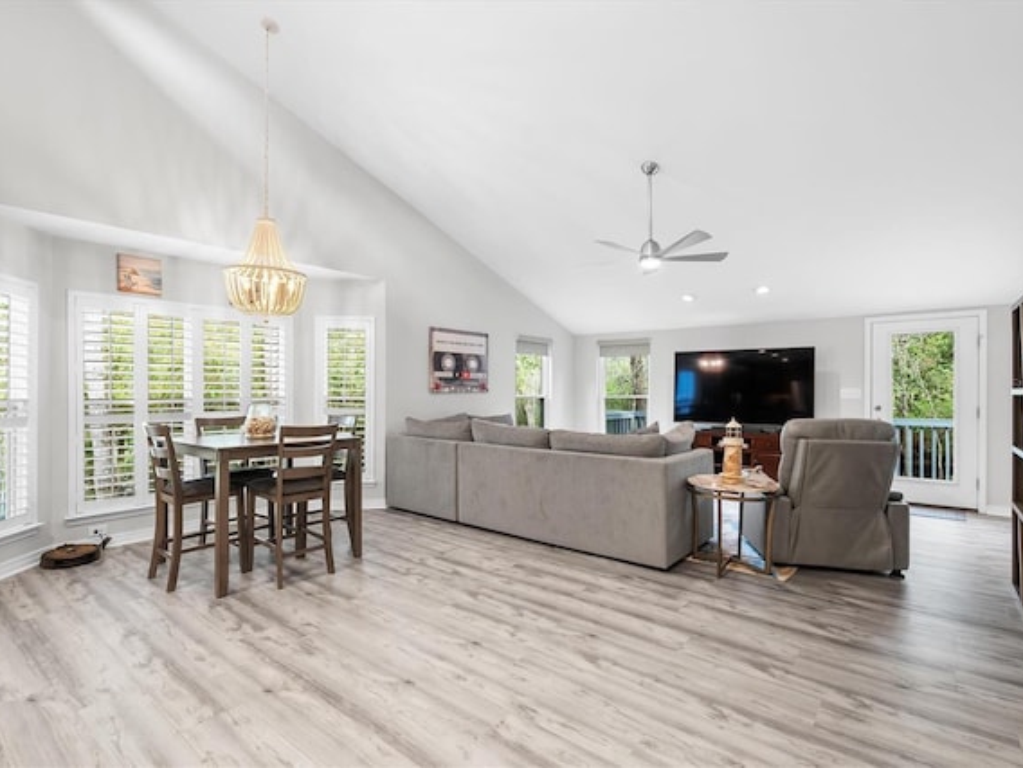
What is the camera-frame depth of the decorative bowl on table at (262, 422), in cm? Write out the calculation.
Edge pixels: (260, 402), (260, 438)
True size across the line of sight ≈ 24.4 cm
Size in pixels = 438 - 402 = 36 px
Focal length ≈ 550 px
Depth = focal length × true size / size in pixels = 550 × 24.4 / 36 = 372.8 cm
